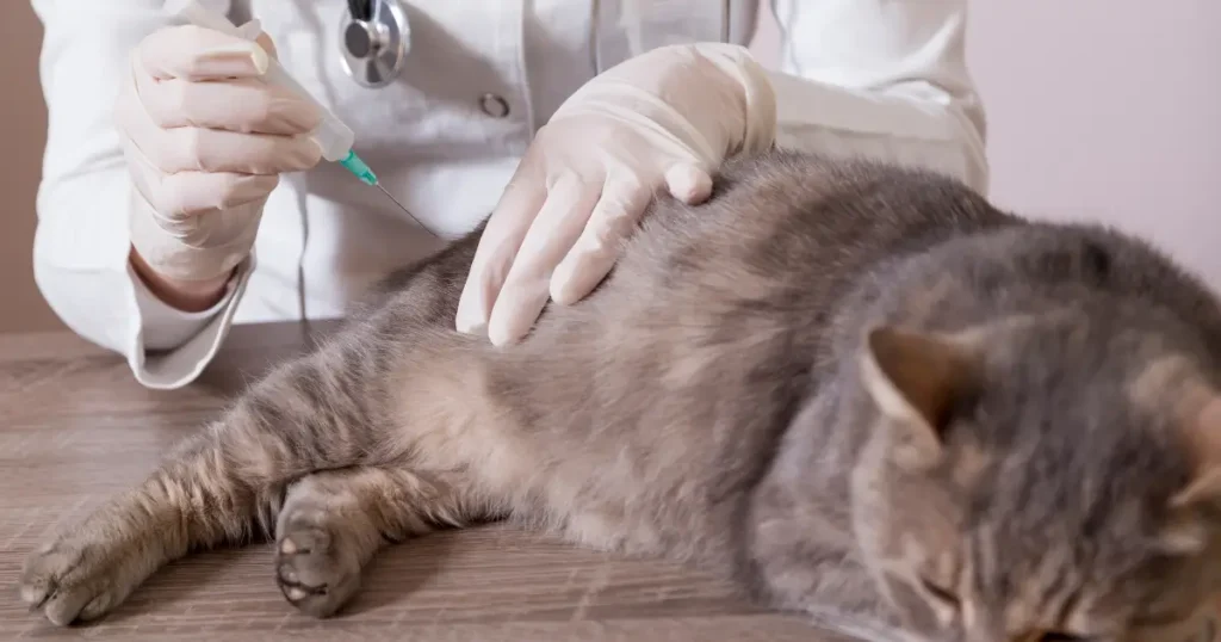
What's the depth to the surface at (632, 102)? 0.662 metres
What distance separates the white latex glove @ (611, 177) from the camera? 0.635 metres
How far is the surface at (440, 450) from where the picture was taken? 0.646 metres
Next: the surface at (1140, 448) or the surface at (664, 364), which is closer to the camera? the surface at (1140, 448)
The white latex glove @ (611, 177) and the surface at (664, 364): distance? 0.094 metres
